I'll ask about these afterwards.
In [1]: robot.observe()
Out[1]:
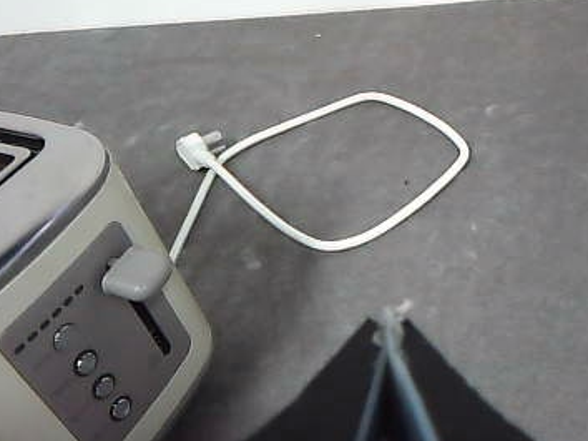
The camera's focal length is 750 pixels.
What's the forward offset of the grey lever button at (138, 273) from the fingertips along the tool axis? approximately 23 cm
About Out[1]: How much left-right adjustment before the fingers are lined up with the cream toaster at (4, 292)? left 18 cm
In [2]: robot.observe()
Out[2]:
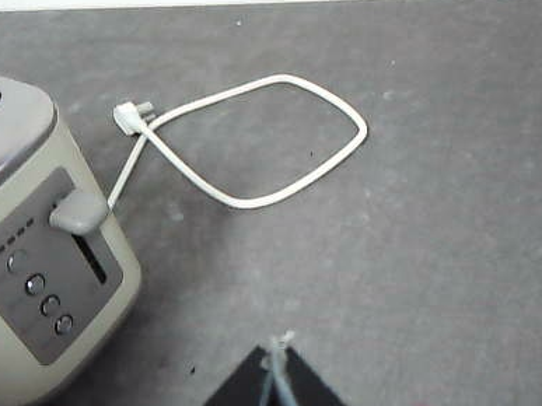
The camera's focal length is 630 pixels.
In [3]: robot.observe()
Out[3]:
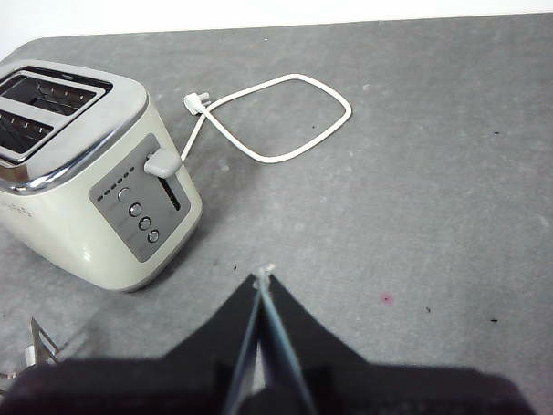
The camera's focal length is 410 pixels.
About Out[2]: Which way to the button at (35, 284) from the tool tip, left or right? left
